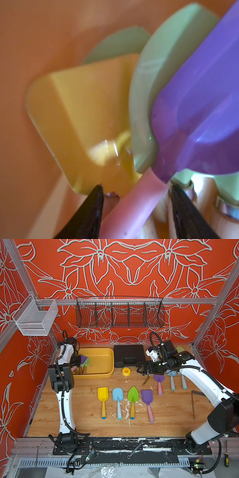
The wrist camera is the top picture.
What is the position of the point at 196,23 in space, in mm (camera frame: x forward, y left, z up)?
(64, -40, 47)

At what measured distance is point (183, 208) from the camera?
0.227ft

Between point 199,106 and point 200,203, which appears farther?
point 200,203

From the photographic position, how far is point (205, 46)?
0.201ft

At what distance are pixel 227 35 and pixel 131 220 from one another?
105 mm

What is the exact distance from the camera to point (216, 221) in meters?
0.087

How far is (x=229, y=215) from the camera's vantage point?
8.2 cm

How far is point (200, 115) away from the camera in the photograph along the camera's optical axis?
0.241 ft

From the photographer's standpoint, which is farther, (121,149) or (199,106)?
(121,149)

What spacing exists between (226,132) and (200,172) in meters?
0.028

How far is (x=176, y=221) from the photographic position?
0.269ft

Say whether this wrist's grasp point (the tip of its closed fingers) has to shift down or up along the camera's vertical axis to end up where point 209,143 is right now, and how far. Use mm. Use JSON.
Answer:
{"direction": "up", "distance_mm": 34}

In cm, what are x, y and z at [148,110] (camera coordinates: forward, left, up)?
(8.6, -2.0, 0.6)

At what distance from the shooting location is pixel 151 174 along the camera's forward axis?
0.086m

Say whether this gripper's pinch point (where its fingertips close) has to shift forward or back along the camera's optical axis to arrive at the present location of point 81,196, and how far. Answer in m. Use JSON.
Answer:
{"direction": "forward", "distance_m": 0.052}

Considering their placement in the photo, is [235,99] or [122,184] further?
[122,184]

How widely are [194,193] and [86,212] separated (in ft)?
0.247

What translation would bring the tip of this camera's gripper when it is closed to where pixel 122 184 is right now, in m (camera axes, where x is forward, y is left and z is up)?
(0.004, 0.010, 0.003)

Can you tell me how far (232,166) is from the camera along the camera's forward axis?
0.072 meters

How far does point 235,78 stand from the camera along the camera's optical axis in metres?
0.061

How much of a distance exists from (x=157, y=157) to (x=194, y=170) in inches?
0.95

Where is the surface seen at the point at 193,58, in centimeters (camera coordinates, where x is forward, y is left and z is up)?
(6.6, -3.9, 3.0)

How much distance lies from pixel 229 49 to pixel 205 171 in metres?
0.064

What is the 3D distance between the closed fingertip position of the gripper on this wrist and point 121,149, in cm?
2.9

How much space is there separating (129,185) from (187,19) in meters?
0.105
